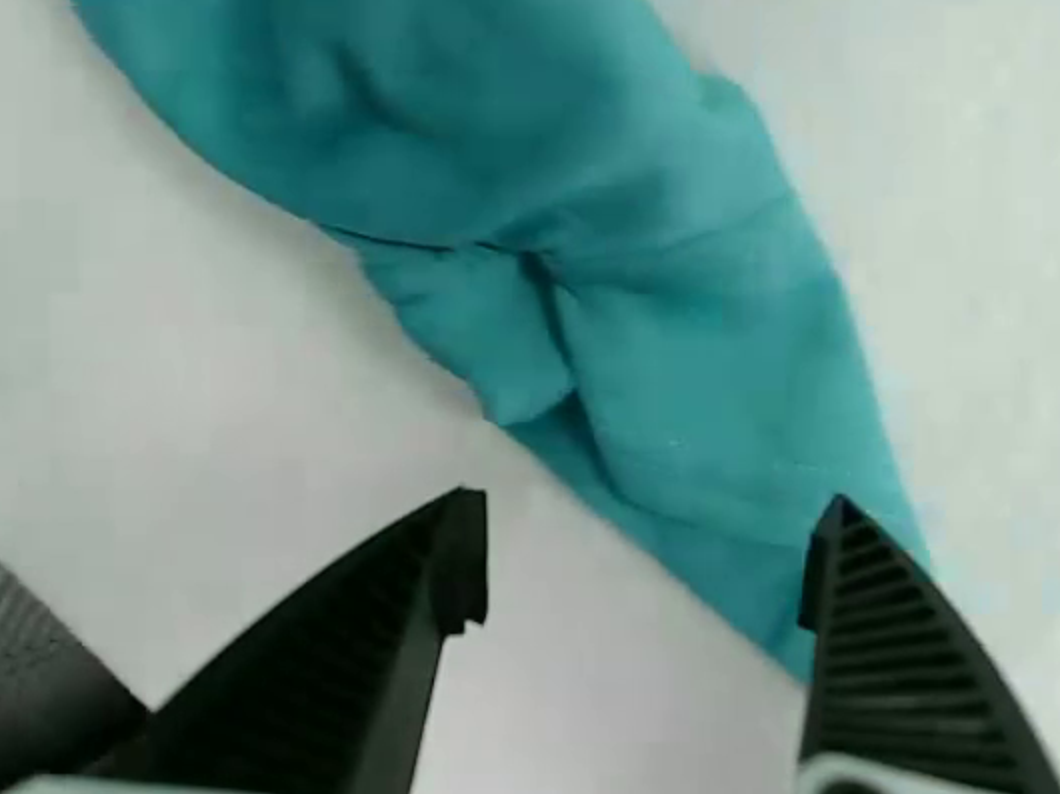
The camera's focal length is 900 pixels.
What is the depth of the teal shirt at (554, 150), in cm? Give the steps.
Physical span ≈ 7.7 cm
Edges: (399, 321), (663, 31)
Apparent span = √((663 − 399)² + (321 − 31)²) = 392 px
Depth = focal length × physical span ÷ apparent span = 900 × 7.7 ÷ 392 = 17.7 cm
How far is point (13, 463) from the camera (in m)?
0.25
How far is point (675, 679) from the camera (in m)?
0.20
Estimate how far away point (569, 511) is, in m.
0.21
